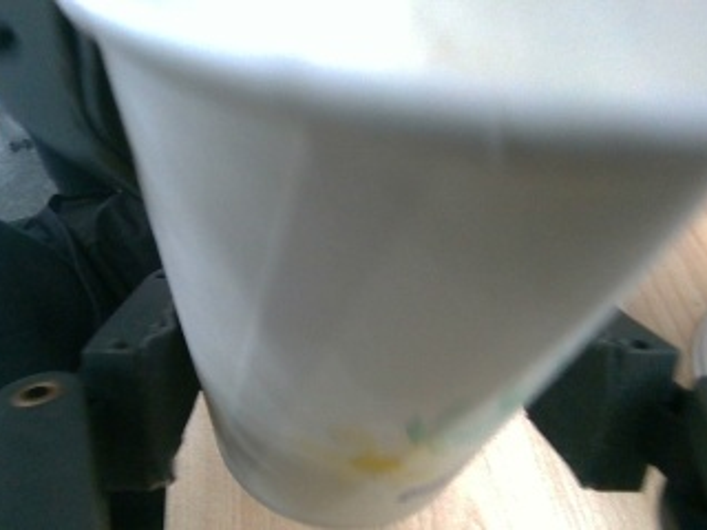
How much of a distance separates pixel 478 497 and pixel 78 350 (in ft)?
0.657

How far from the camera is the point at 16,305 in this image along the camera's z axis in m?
0.232

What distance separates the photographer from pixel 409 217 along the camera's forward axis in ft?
0.133

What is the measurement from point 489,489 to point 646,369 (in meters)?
0.112

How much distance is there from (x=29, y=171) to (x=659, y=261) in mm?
1235

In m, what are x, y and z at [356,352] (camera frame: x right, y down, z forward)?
(0.000, 0.010, 0.053)

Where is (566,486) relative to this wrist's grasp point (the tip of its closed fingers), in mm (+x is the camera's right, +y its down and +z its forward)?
(71, 67, 51)

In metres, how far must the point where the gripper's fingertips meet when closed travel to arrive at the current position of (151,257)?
0.227

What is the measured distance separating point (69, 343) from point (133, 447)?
0.206 meters

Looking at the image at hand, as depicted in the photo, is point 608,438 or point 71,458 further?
point 608,438

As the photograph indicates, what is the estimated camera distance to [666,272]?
0.673 feet

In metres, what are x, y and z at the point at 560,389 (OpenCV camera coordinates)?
(0.032, 0.020, 0.078)

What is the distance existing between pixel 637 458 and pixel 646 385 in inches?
0.43

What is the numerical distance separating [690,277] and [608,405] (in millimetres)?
169

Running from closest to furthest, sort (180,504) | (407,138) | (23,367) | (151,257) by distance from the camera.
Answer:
(407,138)
(180,504)
(23,367)
(151,257)

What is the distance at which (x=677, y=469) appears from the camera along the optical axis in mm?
65

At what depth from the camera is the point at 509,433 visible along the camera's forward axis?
6.76 inches

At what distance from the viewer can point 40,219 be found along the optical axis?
0.332 metres

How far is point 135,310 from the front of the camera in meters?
0.076

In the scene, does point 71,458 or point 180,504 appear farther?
point 180,504

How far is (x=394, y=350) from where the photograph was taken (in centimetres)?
5.2

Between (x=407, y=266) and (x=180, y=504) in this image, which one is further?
(x=180, y=504)

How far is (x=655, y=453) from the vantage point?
6.8 centimetres

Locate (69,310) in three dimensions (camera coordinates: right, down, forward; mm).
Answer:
(-153, 24, 245)

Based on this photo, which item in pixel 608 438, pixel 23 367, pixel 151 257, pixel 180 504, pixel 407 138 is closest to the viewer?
pixel 407 138

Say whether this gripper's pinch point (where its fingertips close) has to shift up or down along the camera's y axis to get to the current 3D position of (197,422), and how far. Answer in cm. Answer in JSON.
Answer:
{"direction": "down", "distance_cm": 5.1}

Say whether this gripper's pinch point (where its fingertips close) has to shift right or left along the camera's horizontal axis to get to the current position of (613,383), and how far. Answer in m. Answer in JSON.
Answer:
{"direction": "right", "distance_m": 0.037}
